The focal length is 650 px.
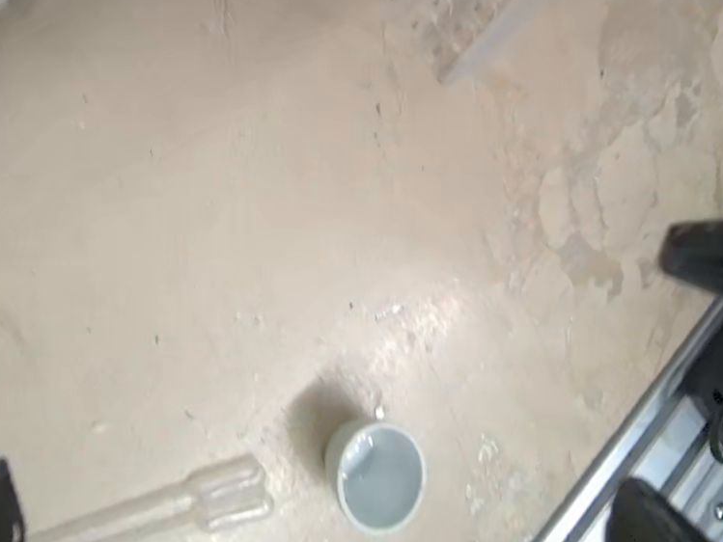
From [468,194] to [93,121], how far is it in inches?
8.00

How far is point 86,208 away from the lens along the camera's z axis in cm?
29.0

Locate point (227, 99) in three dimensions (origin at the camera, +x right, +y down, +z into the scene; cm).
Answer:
(-6.9, -8.1, 31.3)

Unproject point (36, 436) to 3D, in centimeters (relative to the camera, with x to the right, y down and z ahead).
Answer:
(-14.3, 6.5, 28.9)

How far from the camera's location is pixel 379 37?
0.344 metres

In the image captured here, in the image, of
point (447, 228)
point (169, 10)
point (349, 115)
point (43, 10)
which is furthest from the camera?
point (447, 228)

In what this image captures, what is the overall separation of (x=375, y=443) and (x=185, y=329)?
106 mm

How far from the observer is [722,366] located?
436 mm

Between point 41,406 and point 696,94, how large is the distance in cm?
42.5

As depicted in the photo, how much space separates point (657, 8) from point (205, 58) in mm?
304

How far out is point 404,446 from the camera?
32.6cm

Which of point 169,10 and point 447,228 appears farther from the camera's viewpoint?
point 447,228

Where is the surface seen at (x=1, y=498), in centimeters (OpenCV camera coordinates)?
(-5.2, 3.0, 9.6)

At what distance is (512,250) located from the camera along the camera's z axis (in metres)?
0.383

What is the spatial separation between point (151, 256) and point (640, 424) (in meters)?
0.301

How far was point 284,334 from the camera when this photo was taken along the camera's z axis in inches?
13.05

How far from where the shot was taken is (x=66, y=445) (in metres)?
0.294

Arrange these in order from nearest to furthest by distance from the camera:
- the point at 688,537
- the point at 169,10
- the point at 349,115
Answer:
1. the point at 688,537
2. the point at 169,10
3. the point at 349,115

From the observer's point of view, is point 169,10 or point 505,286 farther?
point 505,286

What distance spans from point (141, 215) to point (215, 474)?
119mm

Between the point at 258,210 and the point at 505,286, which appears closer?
the point at 258,210

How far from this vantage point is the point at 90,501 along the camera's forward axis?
30.0cm

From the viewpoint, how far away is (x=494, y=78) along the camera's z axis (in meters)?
0.374
